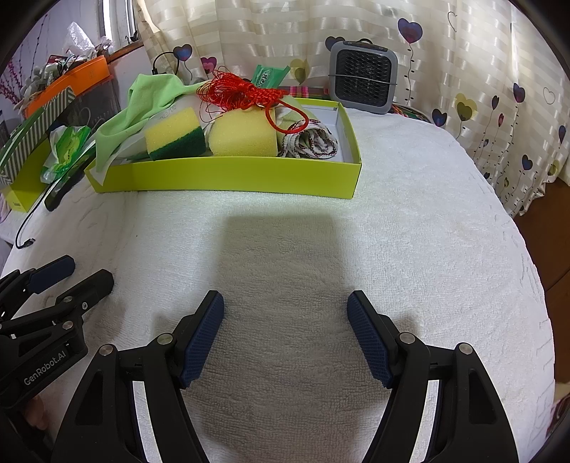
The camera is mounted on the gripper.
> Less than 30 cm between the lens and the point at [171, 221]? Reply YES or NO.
YES.
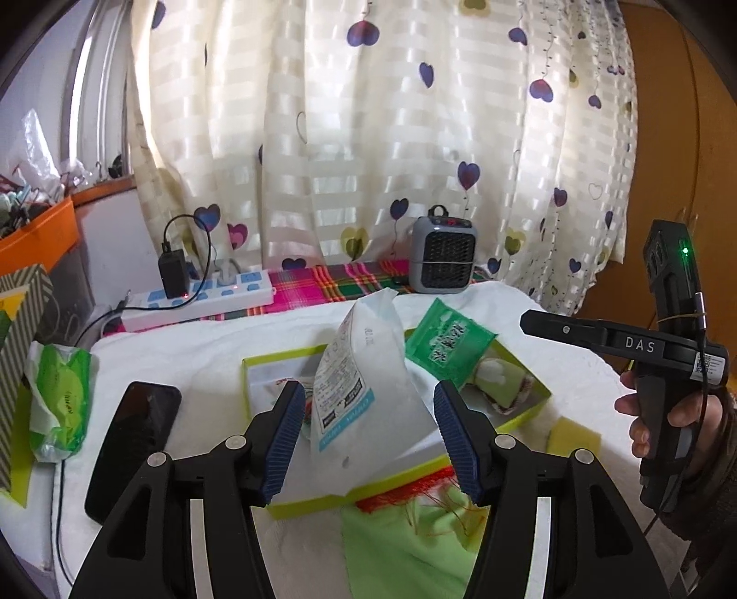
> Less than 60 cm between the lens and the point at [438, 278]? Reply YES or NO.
YES.
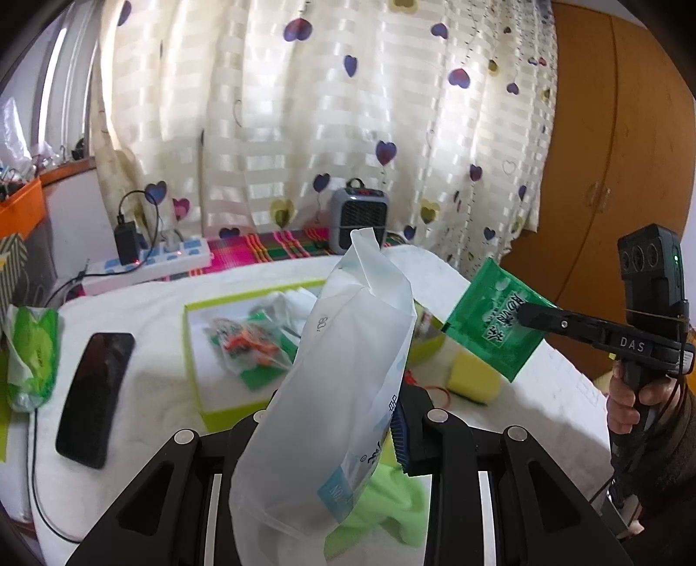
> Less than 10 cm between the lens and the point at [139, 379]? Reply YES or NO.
NO.
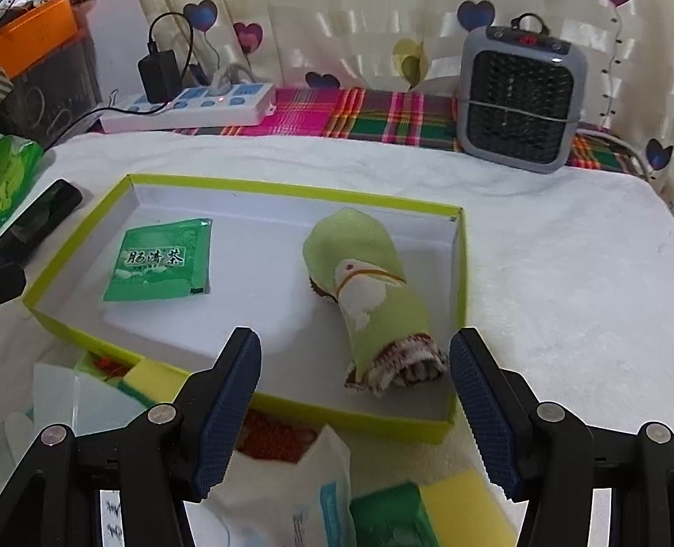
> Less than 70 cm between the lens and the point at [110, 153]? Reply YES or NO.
YES.
